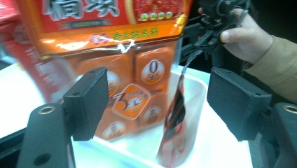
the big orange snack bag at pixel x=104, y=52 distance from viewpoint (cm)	17.0
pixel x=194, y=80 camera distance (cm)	25.6
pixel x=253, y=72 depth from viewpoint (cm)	33.2
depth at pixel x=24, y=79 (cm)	34.1
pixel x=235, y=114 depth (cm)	8.2
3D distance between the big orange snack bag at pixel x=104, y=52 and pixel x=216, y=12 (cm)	21.2
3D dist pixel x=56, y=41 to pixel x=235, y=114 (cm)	16.1
